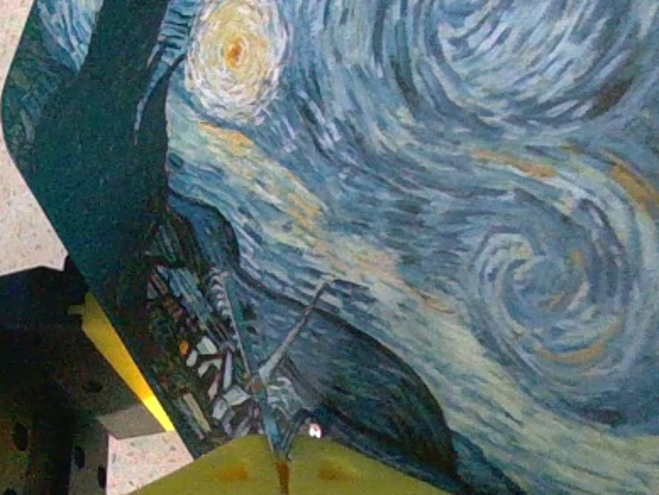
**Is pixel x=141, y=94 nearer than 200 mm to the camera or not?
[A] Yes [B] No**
A

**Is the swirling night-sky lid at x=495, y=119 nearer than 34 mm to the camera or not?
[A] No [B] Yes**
A

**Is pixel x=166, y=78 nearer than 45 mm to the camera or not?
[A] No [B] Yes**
A

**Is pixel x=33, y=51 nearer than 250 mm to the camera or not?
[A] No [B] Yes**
B

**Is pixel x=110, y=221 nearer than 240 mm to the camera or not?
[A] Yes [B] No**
A

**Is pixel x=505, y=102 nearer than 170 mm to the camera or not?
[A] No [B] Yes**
B

